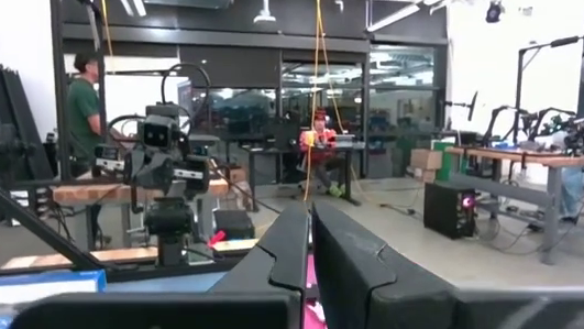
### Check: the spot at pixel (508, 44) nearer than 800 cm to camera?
Yes.

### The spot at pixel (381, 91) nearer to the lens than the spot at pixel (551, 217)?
No.

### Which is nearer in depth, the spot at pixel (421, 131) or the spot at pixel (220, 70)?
spot at pixel (220, 70)

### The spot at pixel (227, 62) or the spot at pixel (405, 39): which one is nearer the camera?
spot at pixel (227, 62)

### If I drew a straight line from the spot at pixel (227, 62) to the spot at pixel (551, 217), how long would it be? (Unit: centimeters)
349

